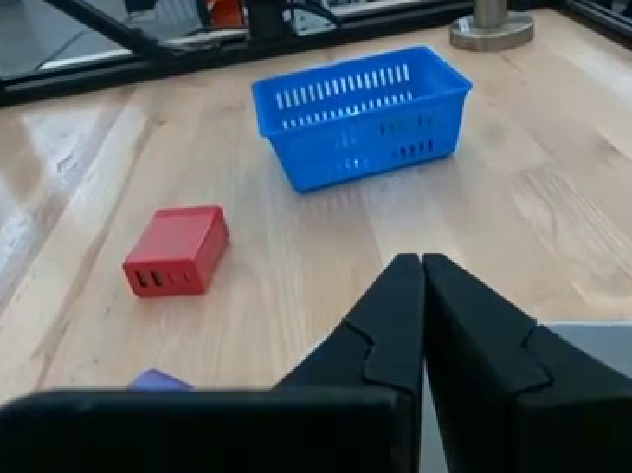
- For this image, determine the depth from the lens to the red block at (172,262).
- around 327 mm
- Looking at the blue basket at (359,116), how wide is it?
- around 145 mm
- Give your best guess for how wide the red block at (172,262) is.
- around 58 mm
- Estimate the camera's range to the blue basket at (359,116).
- around 397 mm
